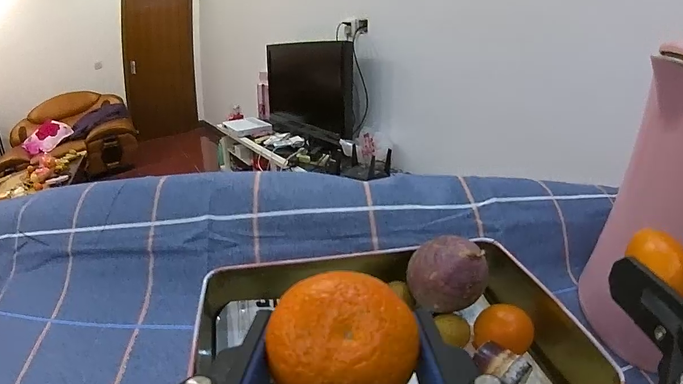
Q: Does the dark wrinkled fruit at (448, 271) measure wider than 3.9 inches?
A: No
Q: The big orange at (341, 338) is the target. Which way does the blue checked cloth at (79, 284) have to move in the image to reach it, right or left?
A: Right
Q: Is the big orange at (341, 338) at a smaller or larger distance from the camera than the dark wrinkled fruit at (448, 271)? Say closer or farther.
A: Closer
Q: in terms of distance from the camera, is the blue checked cloth at (79, 284) farther or closer than the big orange at (341, 338)?
A: Farther
Q: Which way across the photo must the dark wrinkled fruit at (448, 271) be dragged so that it reaches the big orange at (341, 338)? Answer right or left.
A: Left
